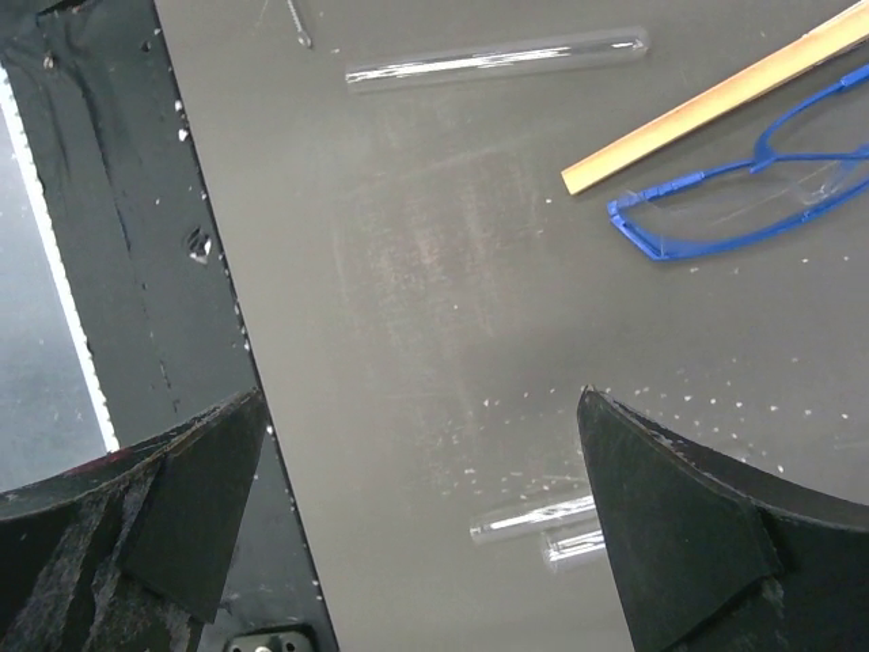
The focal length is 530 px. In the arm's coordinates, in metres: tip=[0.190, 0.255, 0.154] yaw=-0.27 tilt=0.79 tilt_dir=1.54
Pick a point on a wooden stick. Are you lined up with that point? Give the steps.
Wooden stick: at (843, 30)
Going straight down, the gripper lands at: (483, 340)
Gap right in the picture ~ 0.150 m
Gap up in the picture ~ 0.138 m
Picture right, in the arm's axes = (cos(yaw), sin(yaw)) = (cos(-0.27), sin(-0.27)) = (0.964, -0.267)
Picture up, in the arm's axes = (-sin(yaw), cos(yaw)) = (0.267, 0.964)
Move = gap right * picture right + gap up * picture up = 0.150 * (0.964, -0.267) + 0.138 * (0.267, 0.964) = (0.181, 0.093) m
New position = tip + move = (0.190, 0.255) + (0.181, 0.093) = (0.371, 0.348) m
Distance to move = sqrt(0.181**2 + 0.093**2) = 0.203 m
Lined up (within 0.02 m)? 0.203 >= 0.02, so no
